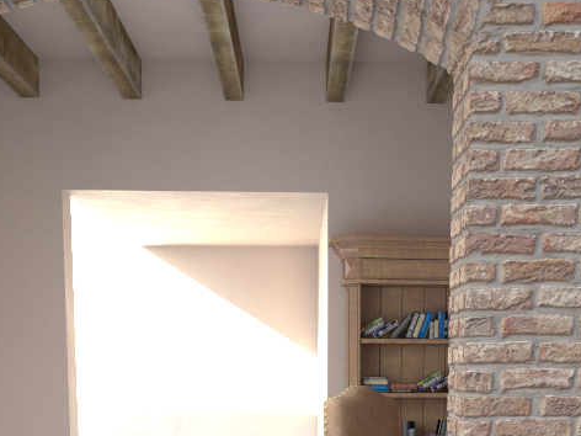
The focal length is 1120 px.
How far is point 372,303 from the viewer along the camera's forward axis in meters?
6.17

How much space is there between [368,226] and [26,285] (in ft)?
6.15

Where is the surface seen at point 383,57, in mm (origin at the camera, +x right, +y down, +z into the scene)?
(488, -797, 6231)

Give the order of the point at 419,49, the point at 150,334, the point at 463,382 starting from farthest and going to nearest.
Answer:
the point at 150,334 → the point at 419,49 → the point at 463,382

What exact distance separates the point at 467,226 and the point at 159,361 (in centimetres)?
605

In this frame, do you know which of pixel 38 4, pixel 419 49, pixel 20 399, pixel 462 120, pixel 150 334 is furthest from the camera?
pixel 150 334

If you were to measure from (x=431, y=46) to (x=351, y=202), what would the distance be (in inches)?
105

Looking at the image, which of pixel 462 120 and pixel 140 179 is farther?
pixel 140 179

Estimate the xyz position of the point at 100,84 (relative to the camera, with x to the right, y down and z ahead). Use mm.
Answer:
(-994, -662, 6362)

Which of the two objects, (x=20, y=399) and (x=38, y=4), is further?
(x=20, y=399)

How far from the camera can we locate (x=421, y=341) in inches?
234

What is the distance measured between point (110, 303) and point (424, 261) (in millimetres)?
3853

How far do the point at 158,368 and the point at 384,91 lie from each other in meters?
3.65

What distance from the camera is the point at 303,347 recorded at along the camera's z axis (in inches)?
358

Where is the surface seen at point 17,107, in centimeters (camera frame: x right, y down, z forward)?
(-143, -54, 635)

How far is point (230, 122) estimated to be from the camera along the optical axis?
6.33m

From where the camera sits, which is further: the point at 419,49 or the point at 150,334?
the point at 150,334

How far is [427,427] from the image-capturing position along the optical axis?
20.0 ft

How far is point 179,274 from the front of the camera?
917cm

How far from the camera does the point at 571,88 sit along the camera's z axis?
3.38 metres

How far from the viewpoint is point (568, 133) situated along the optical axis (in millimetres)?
3354

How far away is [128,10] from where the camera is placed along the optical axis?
5531 mm

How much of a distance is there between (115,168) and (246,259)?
9.80 feet
